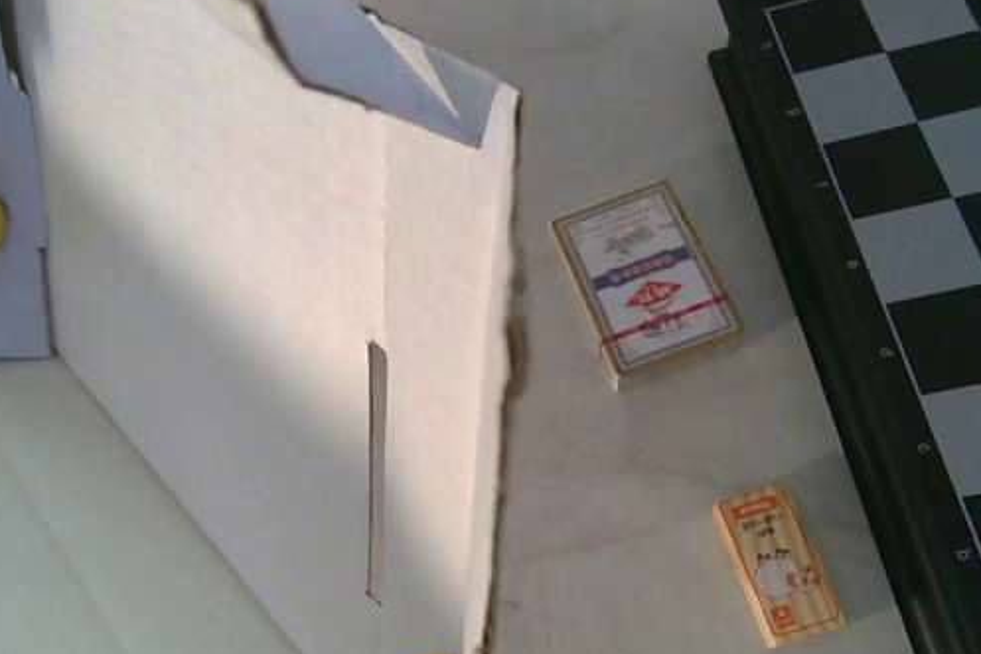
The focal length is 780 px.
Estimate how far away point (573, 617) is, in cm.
32.4
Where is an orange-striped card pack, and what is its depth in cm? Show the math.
Position in the image: (654, 297)
Opposite edges: (585, 303), (706, 253)
Size in the image = sqrt((706 - 585)^2 + (303 - 253)^2) = 131 px
Actual size ≈ 5.9 cm
Distance from the camera = focal length * actual size / size in the image = 780 * 5.9 / 131 = 35.1 cm
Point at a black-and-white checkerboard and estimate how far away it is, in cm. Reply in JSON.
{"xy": [914, 80], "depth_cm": 33.4}
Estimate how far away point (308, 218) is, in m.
0.133
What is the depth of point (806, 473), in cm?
32.6
